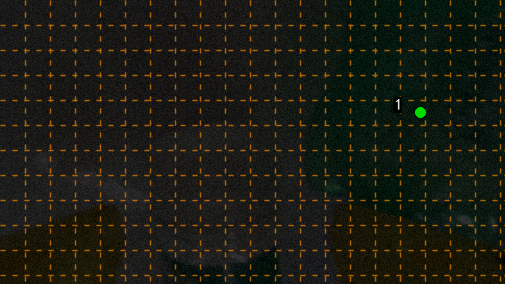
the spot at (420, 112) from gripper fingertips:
6 cm
